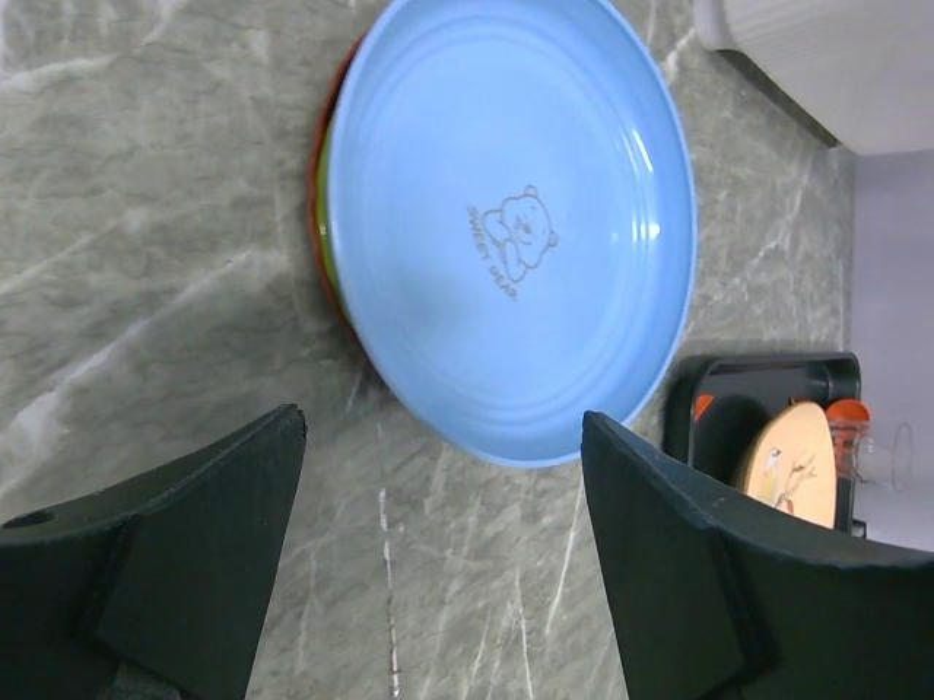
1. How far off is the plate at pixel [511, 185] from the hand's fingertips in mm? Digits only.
134
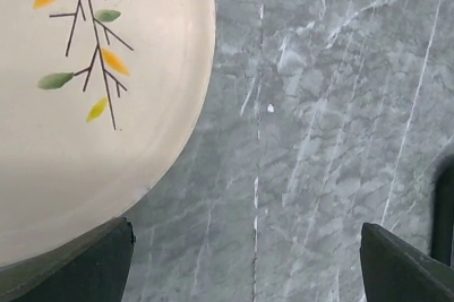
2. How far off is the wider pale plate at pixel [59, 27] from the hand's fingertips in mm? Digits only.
114
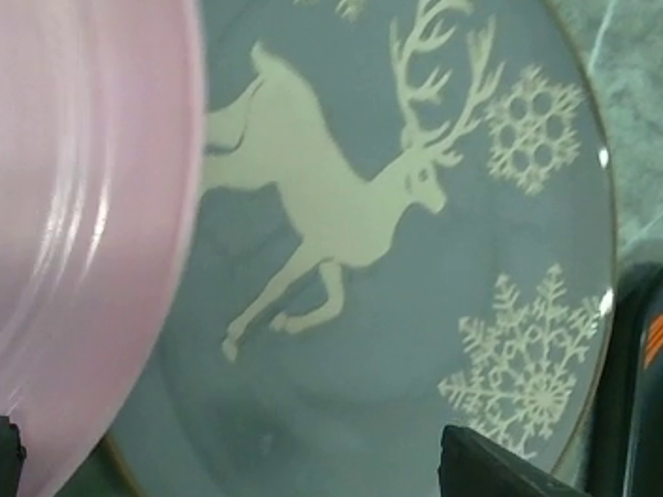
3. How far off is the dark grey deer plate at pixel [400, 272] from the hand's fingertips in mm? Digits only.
115
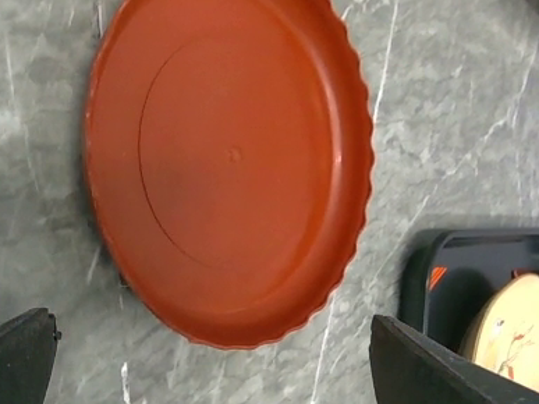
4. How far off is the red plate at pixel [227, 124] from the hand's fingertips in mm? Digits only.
126
